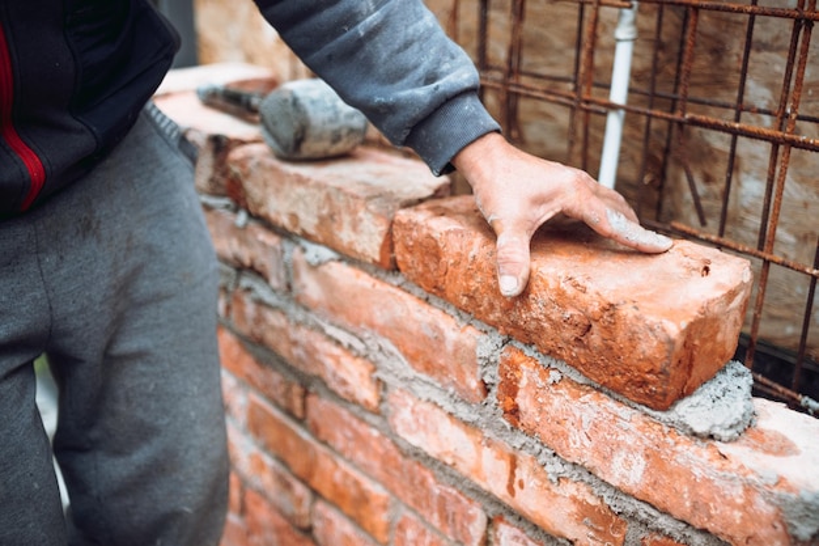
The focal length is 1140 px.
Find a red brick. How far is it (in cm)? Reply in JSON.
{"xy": [588, 299], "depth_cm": 78.9}
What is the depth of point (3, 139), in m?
0.801
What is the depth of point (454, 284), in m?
0.892
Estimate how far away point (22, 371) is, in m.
0.843
